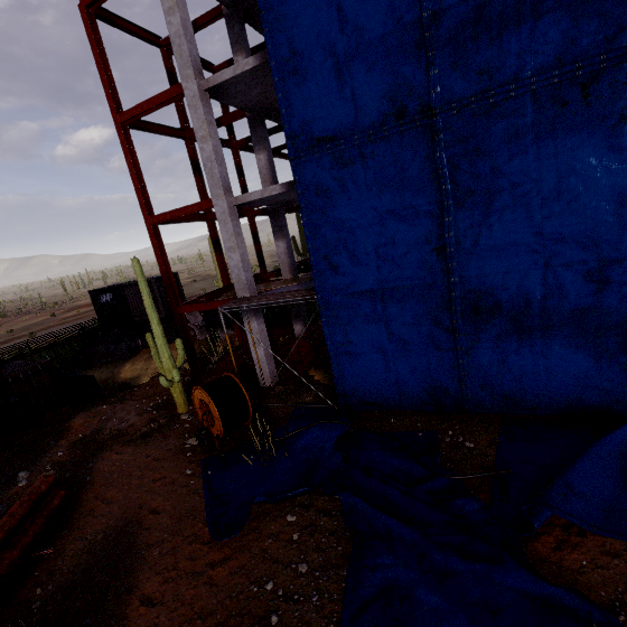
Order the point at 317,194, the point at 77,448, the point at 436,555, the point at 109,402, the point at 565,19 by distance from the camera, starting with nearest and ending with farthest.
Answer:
the point at 436,555
the point at 565,19
the point at 317,194
the point at 77,448
the point at 109,402

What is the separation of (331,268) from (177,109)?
1335 cm

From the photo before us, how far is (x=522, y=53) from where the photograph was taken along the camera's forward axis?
25.6 ft

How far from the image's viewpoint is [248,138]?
21152 millimetres

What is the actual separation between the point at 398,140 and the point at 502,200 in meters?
2.93

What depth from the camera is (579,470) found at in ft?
23.7

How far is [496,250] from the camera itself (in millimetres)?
8981

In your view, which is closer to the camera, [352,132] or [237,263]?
[352,132]

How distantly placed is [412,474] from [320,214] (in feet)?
23.9

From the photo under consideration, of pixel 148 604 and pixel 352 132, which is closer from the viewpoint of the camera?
pixel 148 604

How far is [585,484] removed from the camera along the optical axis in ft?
22.8

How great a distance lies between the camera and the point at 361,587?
5.93 meters

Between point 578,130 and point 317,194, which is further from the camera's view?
point 317,194

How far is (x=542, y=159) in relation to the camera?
321 inches

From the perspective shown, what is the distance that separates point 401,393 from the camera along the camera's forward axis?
436 inches

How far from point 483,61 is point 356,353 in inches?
309

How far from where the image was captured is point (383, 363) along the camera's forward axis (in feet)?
36.1

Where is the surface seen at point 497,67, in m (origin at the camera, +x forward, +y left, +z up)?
(8.02, -4.00, 5.33)

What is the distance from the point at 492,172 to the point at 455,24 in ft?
10.7

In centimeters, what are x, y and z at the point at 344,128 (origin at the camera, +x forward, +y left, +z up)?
(958, -80, 484)

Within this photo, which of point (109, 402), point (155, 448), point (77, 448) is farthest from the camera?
point (109, 402)

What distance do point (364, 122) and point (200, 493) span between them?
34.6 ft

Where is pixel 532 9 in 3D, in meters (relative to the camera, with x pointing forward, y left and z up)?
(7.56, -4.45, 6.17)
